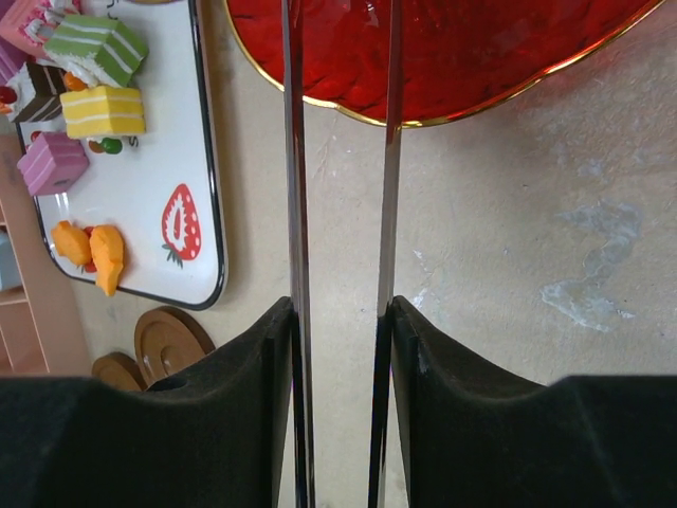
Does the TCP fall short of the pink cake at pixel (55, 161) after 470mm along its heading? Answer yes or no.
no
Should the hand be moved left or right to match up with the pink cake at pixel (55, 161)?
left
